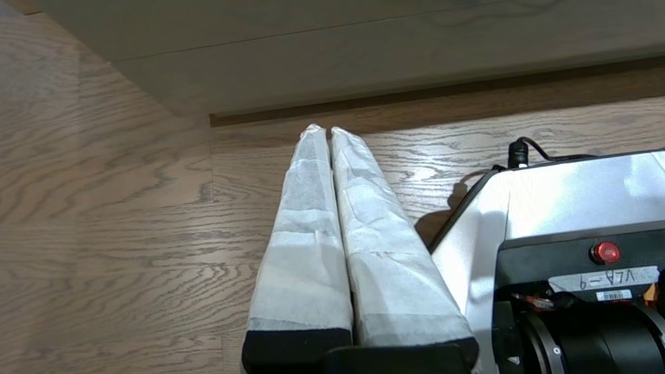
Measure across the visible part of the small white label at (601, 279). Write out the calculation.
Physical size ≈ 13.4 cm
Edge pixels: (550, 285), (658, 273)
Size in pixels = √((658 − 550)² + (285 − 273)²) = 109 px
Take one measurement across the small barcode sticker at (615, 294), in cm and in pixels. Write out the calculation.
Physical size ≈ 4.3 cm
Edge pixels: (596, 296), (631, 293)
Size in pixels = √((631 − 596)² + (296 − 293)²) = 35 px
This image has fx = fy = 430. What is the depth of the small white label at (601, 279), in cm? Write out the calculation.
Depth = focal length × physical size / size in pixels = 430 × 13.4 / 109 = 52.9 cm
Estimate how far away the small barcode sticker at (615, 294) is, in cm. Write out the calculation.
Depth = focal length × physical size / size in pixels = 430 × 4.3 / 35 = 52.8 cm
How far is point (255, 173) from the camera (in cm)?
90.1
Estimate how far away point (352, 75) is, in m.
0.705
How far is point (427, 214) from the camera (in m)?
0.846
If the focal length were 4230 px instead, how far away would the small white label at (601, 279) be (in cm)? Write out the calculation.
Depth = focal length × physical size / size in pixels = 4230 × 13.4 / 109 = 520.0 cm
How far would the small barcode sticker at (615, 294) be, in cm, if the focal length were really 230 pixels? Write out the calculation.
Depth = focal length × physical size / size in pixels = 230 × 4.3 / 35 = 28.3 cm
